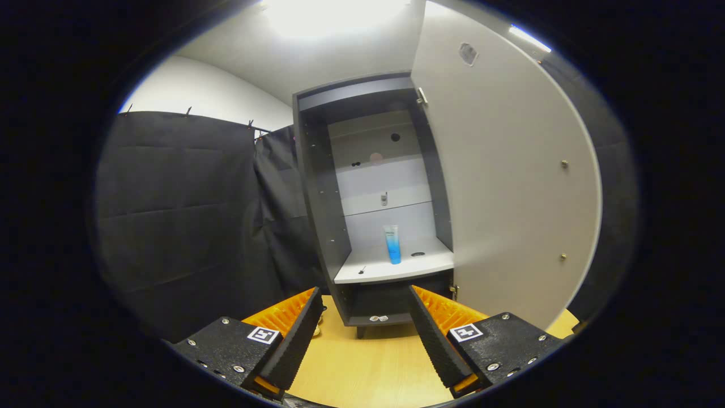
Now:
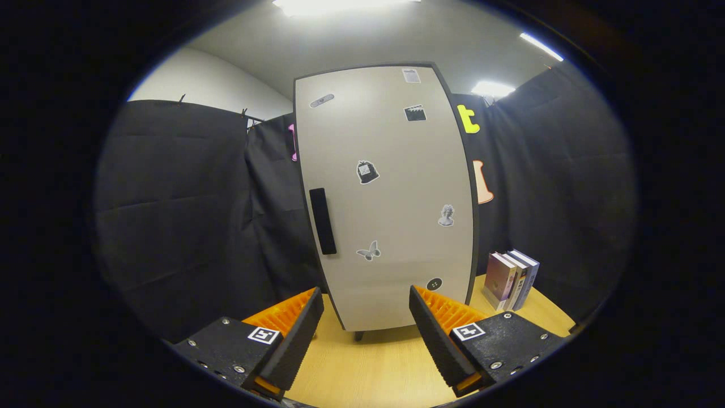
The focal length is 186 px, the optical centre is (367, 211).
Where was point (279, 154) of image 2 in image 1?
[286, 163]
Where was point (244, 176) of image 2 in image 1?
[254, 184]
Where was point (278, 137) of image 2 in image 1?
[284, 148]
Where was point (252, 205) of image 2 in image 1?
[262, 212]
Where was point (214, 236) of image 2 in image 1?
[223, 244]
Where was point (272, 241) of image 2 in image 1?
[283, 250]
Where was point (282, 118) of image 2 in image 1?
[288, 129]
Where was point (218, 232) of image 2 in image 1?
[228, 240]
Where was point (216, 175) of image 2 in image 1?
[224, 182]
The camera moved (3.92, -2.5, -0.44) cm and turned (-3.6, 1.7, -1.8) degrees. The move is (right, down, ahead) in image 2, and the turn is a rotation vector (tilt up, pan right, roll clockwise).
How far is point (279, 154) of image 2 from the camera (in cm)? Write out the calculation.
Match in image 1: (286, 163)
Lens distortion: too large to triangulate
Estimated depth ≈ 107.8 cm
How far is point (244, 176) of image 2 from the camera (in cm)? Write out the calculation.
Match in image 1: (254, 184)
Lens distortion: too large to triangulate
Estimated depth ≈ 100.5 cm
